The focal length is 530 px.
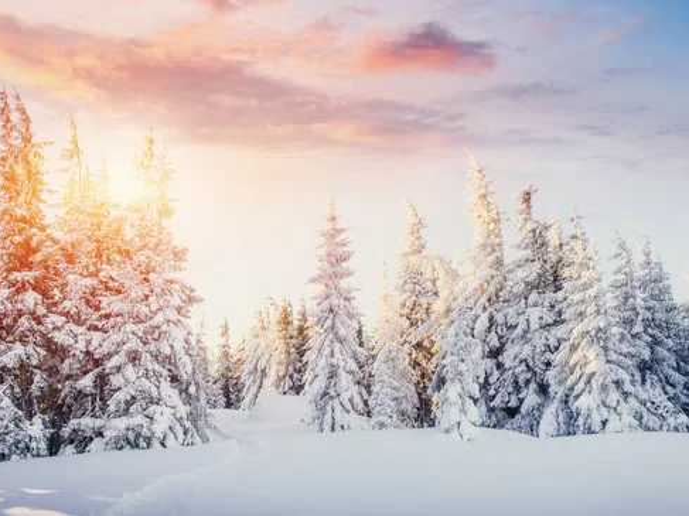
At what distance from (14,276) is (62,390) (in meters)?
4.96

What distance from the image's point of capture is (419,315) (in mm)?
34759

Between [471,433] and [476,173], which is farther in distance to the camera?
[476,173]

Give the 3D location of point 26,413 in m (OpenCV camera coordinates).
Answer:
(-12.32, 6.03, 21.04)

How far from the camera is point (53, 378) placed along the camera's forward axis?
22.6 m

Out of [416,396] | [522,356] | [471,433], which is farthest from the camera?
[416,396]

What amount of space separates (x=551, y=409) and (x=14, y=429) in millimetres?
22680

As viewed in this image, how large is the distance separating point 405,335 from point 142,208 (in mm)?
18192

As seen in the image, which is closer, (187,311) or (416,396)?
(187,311)

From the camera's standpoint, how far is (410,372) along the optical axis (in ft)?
109

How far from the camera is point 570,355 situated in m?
25.2

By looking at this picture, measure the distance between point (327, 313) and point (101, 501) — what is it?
20.5m

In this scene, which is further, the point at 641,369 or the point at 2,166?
the point at 641,369

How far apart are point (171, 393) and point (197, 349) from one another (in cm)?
460

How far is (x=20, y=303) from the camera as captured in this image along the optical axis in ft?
68.9

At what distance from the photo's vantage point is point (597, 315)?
79.7 ft

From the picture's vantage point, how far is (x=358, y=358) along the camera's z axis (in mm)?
31195

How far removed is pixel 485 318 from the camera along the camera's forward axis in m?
26.5

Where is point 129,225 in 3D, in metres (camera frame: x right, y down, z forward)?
(-9.53, -1.44, 23.91)

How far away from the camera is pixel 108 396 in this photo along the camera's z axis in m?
22.4

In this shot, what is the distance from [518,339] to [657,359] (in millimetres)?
8901

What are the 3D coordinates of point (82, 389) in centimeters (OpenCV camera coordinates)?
(-1026, 517, 2123)

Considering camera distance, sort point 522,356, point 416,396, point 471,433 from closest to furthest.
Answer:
point 471,433 → point 522,356 → point 416,396
